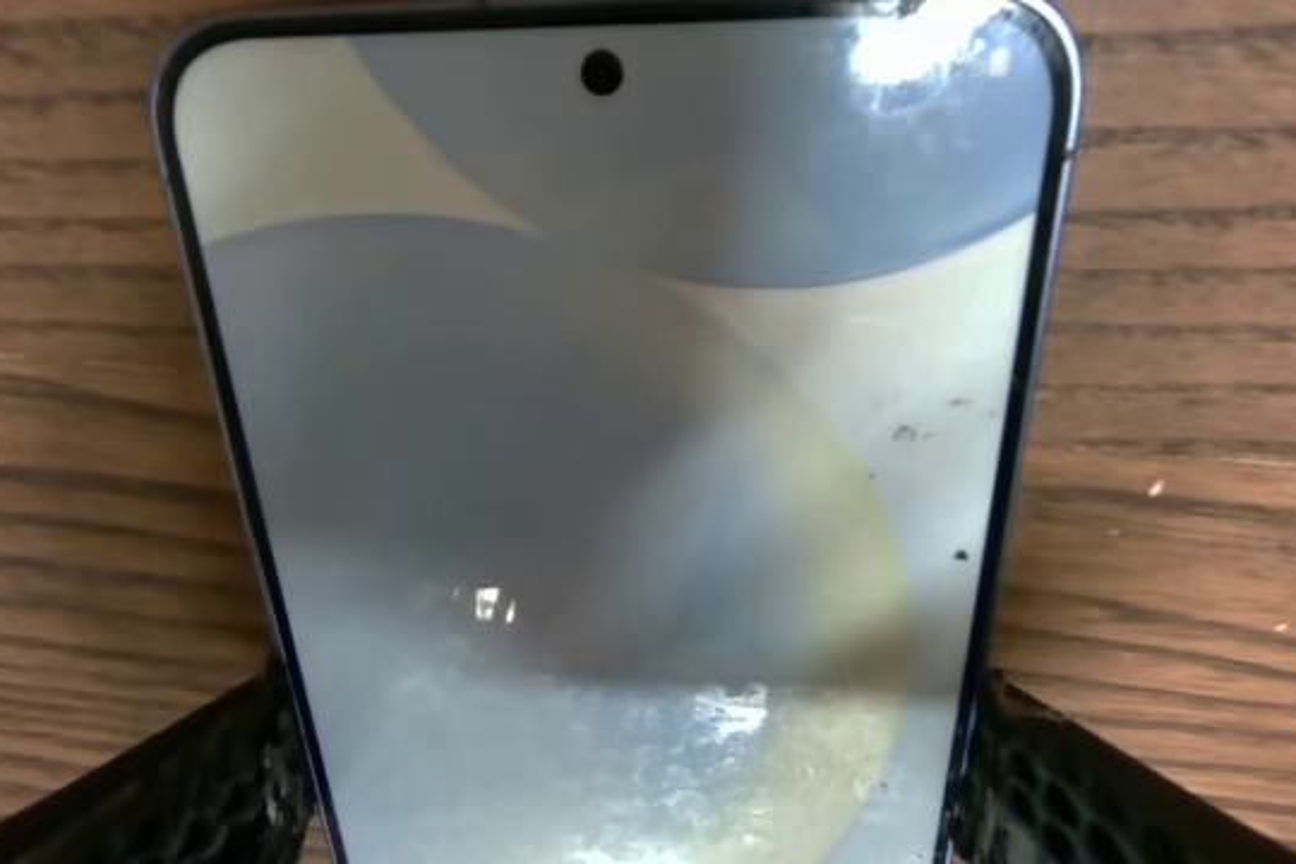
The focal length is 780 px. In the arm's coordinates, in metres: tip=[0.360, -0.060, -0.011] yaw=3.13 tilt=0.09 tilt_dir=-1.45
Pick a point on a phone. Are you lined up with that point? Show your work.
Phone: pixel (620, 250)
Where the gripper would land: (632, 708)
Offset right in the image ≈ -0.002 m
Offset up in the image ≈ 0.056 m
Image right, in the arm's axes = (cos(yaw), sin(yaw)) = (cos(3.13), sin(3.13)) = (-1.000, 0.012)
Image up, in the arm's axes = (-sin(yaw), cos(yaw)) = (-0.012, -1.000)
Move = offset right * image right + offset up * image up = -0.002 * (-1.000, 0.012) + 0.056 * (-0.012, -1.000) = (0.001, -0.056) m
Target = tip + move = (0.360, -0.060) + (0.001, -0.056) = (0.361, -0.116) m
Distance to move = sqrt(0.001^2 + (-0.056)^2) = 0.056 m
Lined up (within 0.02 m)? 0.056 >= 0.02, so no
